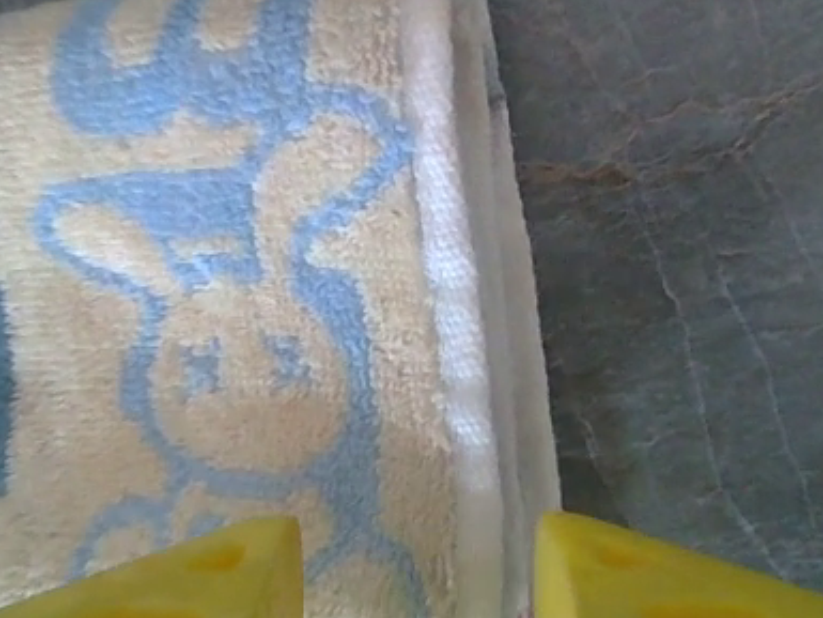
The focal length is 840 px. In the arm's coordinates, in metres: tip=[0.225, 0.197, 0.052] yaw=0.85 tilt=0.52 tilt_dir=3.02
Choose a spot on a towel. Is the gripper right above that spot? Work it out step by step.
Towel: at (99, 279)
Spot straight below the gripper: (443, 520)
Offset right in the picture ≈ -0.054 m
Offset up in the picture ≈ 0.028 m
Picture right, in the arm's axes = (cos(yaw), sin(yaw)) = (cos(0.85), sin(0.85)) = (0.660, 0.751)
Picture up, in the arm's axes = (-sin(yaw), cos(yaw)) = (-0.751, 0.660)
Move = offset right × picture right + offset up × picture up = -0.054 × (0.660, 0.751) + 0.028 × (-0.751, 0.660) = (-0.057, -0.022) m
Goal = tip + move = (0.225, 0.197) + (-0.057, -0.022) = (0.168, 0.175) m
Distance to move = √((-0.057)² + (-0.022)²) = 0.061 m
Lined up (within 0.02 m)? 0.061 ≥ 0.02, so no
